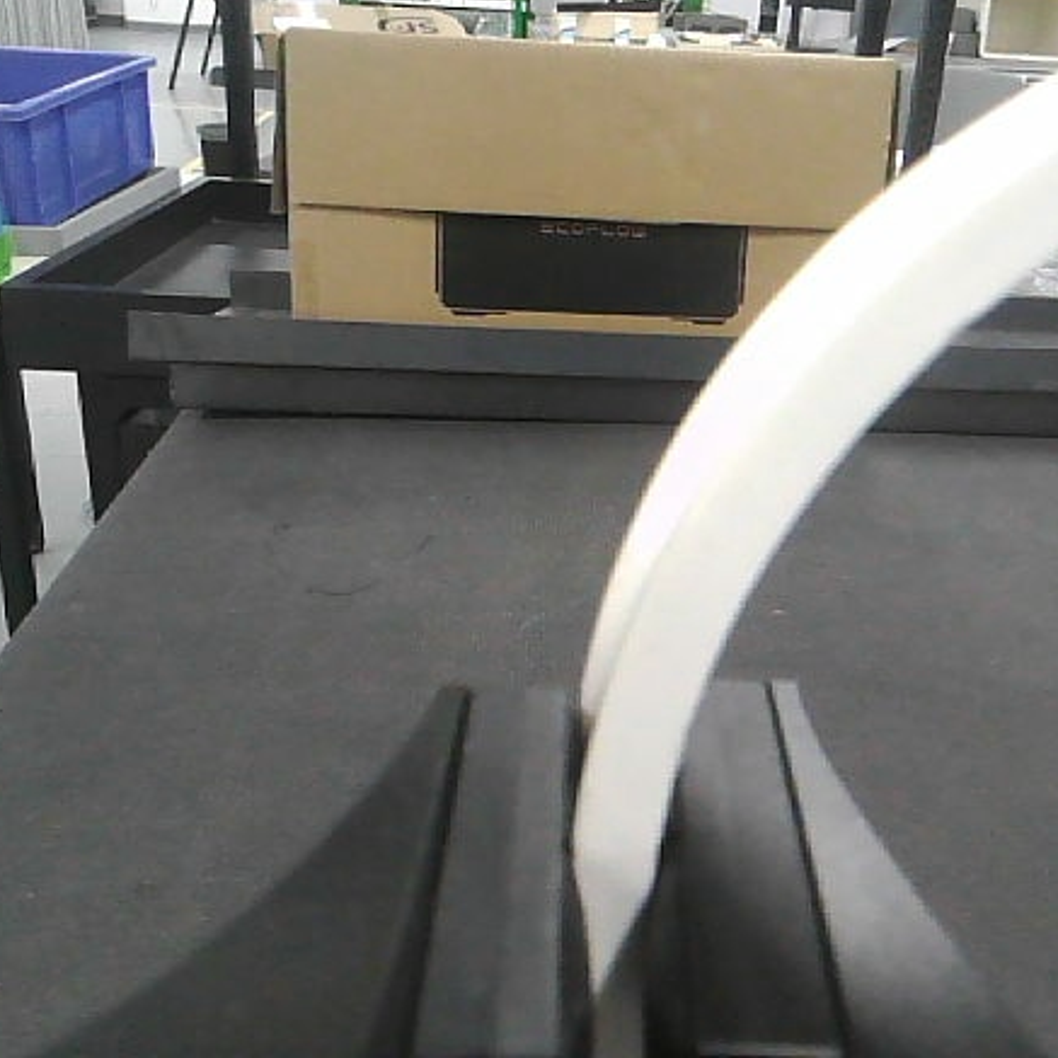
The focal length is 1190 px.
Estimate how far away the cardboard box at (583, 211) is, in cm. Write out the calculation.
Real span ~ 21.8 cm
Edges: (578, 328), (592, 48)
Apparent span = sqrt((592 - 578)**2 + (328 - 48)**2) = 280 px
Depth = focal length * real span / apparent span = 1190 * 21.8 / 280 = 92.7 cm
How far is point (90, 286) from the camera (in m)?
1.32
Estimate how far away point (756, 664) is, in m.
0.66
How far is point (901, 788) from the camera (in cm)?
56.6
